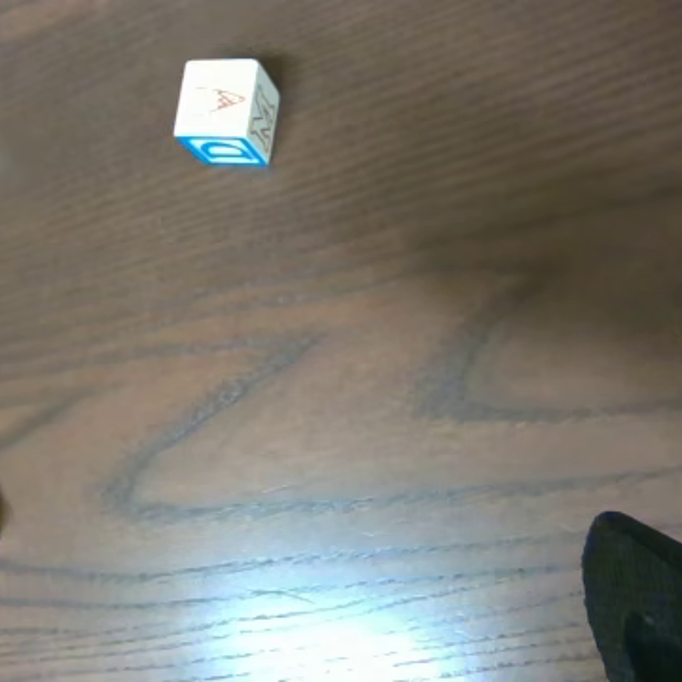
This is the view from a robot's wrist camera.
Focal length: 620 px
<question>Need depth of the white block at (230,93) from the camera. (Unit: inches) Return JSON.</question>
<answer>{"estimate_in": 9.0}</answer>
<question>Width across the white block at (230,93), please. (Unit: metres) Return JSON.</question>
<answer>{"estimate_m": 0.038}</answer>
